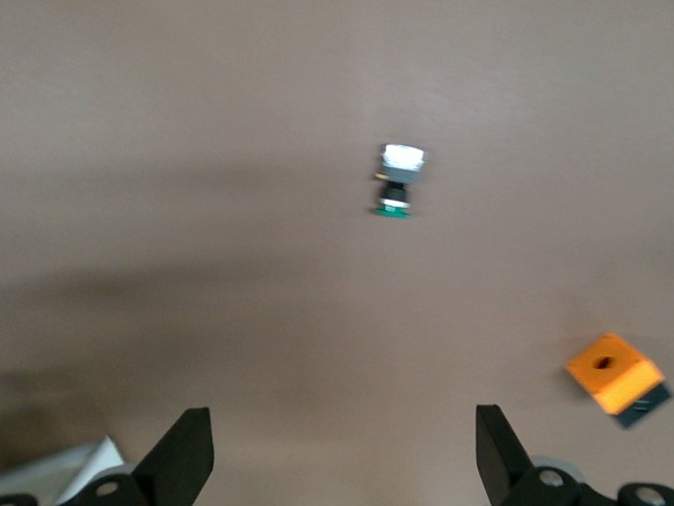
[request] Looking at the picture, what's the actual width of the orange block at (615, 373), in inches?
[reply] 3.0
